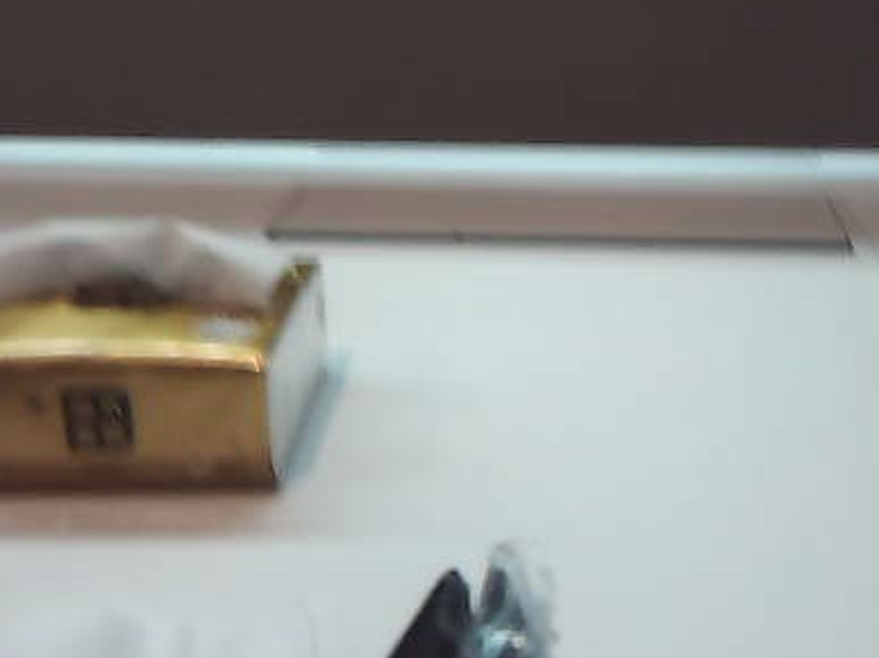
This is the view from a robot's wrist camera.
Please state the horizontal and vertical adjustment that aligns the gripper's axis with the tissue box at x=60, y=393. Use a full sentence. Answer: The in-plane displacement from the gripper axis to the tissue box at x=60, y=393 amounts to 19.8 cm to the left and 19.9 cm down.
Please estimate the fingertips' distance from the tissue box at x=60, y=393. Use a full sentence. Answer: From the end effector fingertips to the tissue box at x=60, y=393 it is 36.7 cm.
